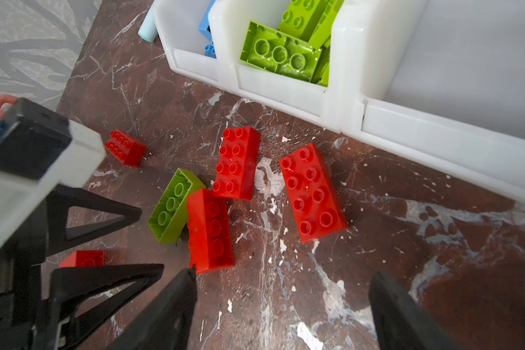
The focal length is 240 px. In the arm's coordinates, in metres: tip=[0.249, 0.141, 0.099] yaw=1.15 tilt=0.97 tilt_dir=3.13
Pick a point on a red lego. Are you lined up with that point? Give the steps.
Red lego: at (314, 202)
Going straight down, the gripper lands at: (340, 266)
Error right in the image ≈ -0.009 m
Error up in the image ≈ 0.040 m
Image right, in the arm's axes = (cos(yaw), sin(yaw)) = (cos(1.15), sin(1.15)) = (0.408, 0.913)
Image up, in the arm's axes = (-sin(yaw), cos(yaw)) = (-0.913, 0.408)
Move = error right × image right + error up × image up = -0.009 × (0.408, 0.913) + 0.040 × (-0.913, 0.408) = (-0.040, 0.008) m
Target = tip + move = (0.249, 0.141) + (-0.040, 0.008) = (0.209, 0.149) m
Distance to move = √((-0.040)² + 0.008²) = 0.041 m
Lined up (within 0.02 m)? 0.041 ≥ 0.02, so no
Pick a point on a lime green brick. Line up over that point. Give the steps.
Lime green brick: at (319, 37)
Going straight down, the gripper lands at: (340, 266)
Error right in the image ≈ 0.014 m (measured parallel to the ground, though from here the point appears left of the landing spot)
Error up in the image ≈ 0.148 m
Image right, in the arm's axes = (cos(yaw), sin(yaw)) = (cos(1.15), sin(1.15)) = (0.408, 0.913)
Image up, in the arm's axes = (-sin(yaw), cos(yaw)) = (-0.913, 0.408)
Move = error right × image right + error up × image up = 0.014 × (0.408, 0.913) + 0.148 × (-0.913, 0.408) = (-0.129, 0.073) m
Target = tip + move = (0.249, 0.141) + (-0.129, 0.073) = (0.120, 0.214) m
Distance to move = √((-0.129)² + 0.073²) = 0.148 m
Lined up before moving (within 0.02 m)? 0.148 ≥ 0.02, so no
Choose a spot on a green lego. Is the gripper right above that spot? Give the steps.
Green lego: at (167, 219)
Going straight down, the gripper lands at: (340, 266)
Error right in the image ≈ -0.166 m
Error up in the image ≈ 0.038 m
Image right, in the arm's axes = (cos(yaw), sin(yaw)) = (cos(1.15), sin(1.15)) = (0.408, 0.913)
Image up, in the arm's axes = (-sin(yaw), cos(yaw)) = (-0.913, 0.408)
Move = error right × image right + error up × image up = -0.166 × (0.408, 0.913) + 0.038 × (-0.913, 0.408) = (-0.102, -0.136) m
Target = tip + move = (0.249, 0.141) + (-0.102, -0.136) = (0.147, 0.005) m
Distance to move = √((-0.102)² + (-0.136)²) = 0.170 m
Lined up (within 0.02 m)? 0.170 ≥ 0.02, so no
